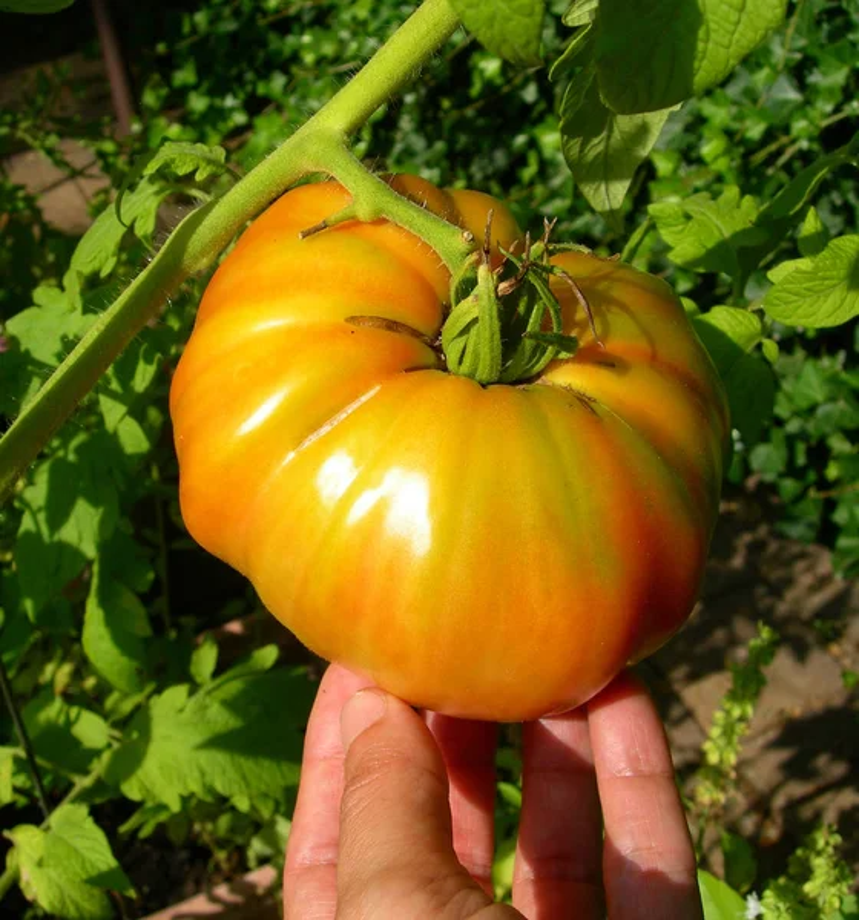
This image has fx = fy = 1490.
The distance separating the tomato calyx @ (508, 315) and the serrated leaf @ (217, 741) is roughly 16.3cm.
In reality, the tomato @ (447, 465) is 10.9cm wide.
The serrated leaf @ (217, 741) lies at roughly 39.6cm from the camera.
From the image, the width of the tomato calyx is estimated at 3.1cm.
